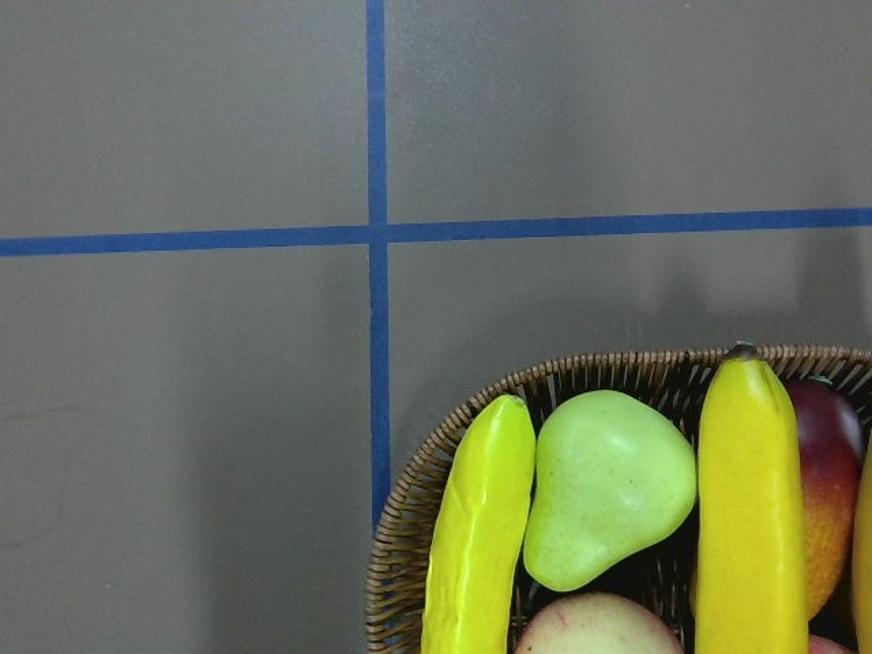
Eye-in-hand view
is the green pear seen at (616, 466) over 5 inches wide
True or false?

False.

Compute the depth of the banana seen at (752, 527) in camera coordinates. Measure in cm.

23.8 centimetres.

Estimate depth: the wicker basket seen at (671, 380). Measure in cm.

30.4 centimetres.

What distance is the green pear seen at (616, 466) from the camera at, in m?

0.253 metres.

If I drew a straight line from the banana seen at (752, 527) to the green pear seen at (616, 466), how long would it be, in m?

0.054 metres.

